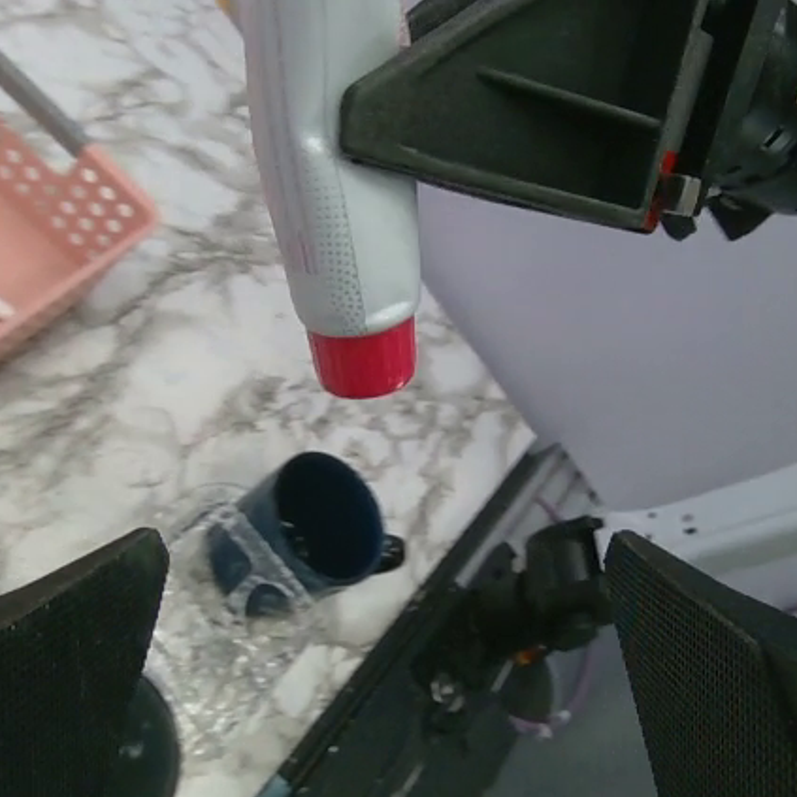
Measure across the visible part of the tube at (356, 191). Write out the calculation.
Actual span: about 3.3 cm
Endpoints: (266, 198), (414, 187)
Span in pixels = sqrt((414 - 266)^2 + (198 - 187)^2) = 148 px
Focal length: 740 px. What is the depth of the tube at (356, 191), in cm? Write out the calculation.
Depth = focal length * actual span / span in pixels = 740 * 3.3 / 148 = 16.5 cm
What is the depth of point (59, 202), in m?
0.492
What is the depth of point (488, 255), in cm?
83.5
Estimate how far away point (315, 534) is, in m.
0.526
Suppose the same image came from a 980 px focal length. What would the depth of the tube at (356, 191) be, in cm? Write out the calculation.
Depth = focal length * actual span / span in pixels = 980 * 3.3 / 148 = 21.9 cm
